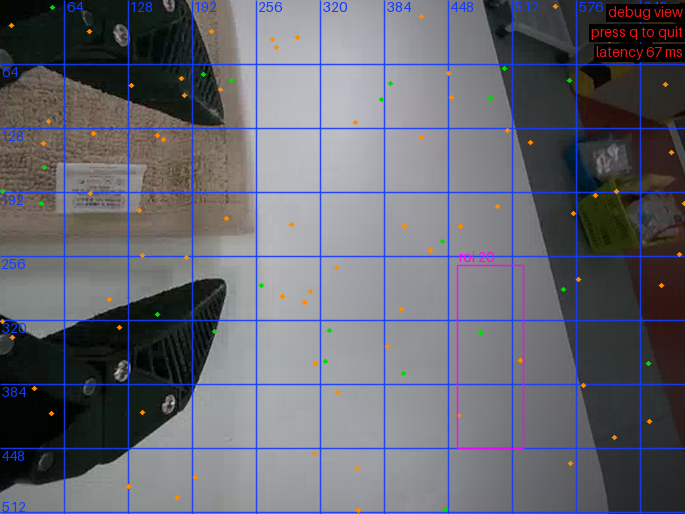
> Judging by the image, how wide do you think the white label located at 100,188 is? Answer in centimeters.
1.9 cm
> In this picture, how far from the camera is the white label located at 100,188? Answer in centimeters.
19.1 cm
